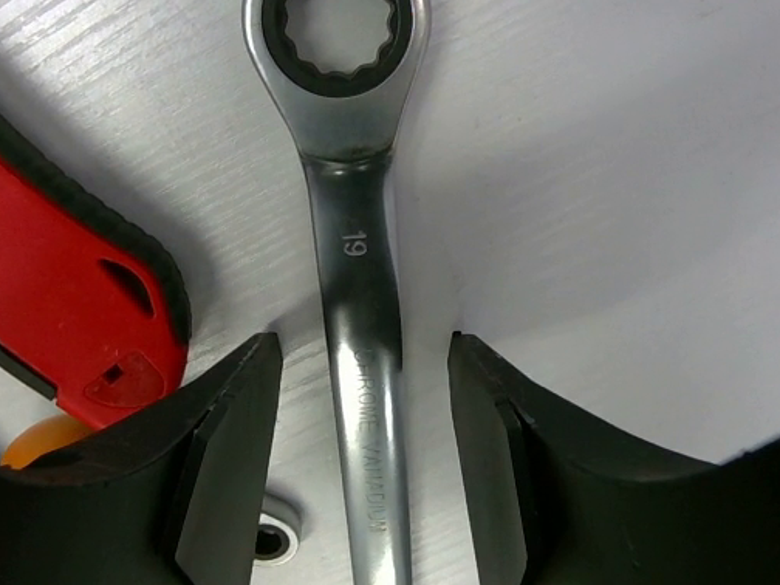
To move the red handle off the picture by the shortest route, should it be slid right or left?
left
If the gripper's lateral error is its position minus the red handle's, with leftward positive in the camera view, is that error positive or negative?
negative
